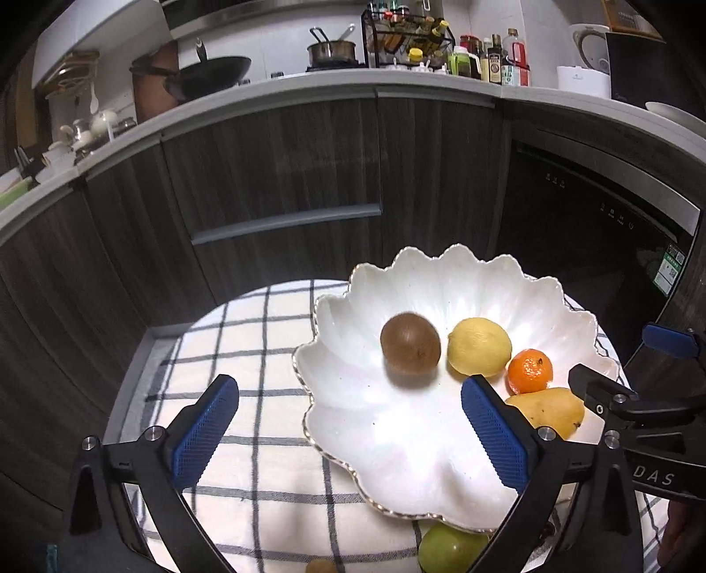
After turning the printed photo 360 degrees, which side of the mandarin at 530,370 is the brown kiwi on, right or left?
left

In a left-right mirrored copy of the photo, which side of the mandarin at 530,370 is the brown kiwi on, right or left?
right

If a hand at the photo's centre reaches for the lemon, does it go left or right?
right

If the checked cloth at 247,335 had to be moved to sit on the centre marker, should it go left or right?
right

